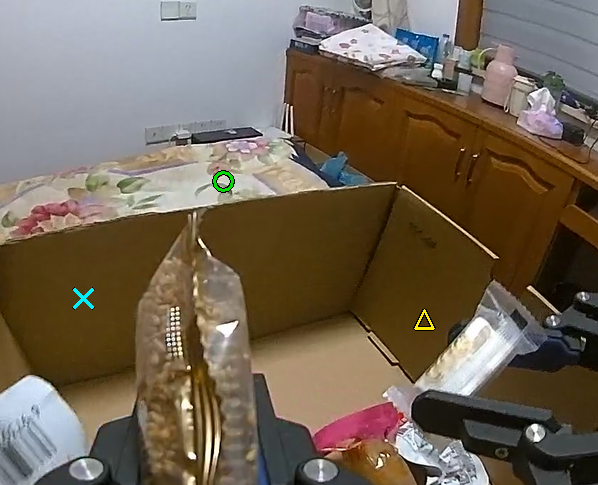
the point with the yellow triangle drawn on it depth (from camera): 0.32m
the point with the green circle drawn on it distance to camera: 1.21m
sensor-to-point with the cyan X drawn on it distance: 0.25m
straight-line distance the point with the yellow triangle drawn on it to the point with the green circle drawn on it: 0.97m
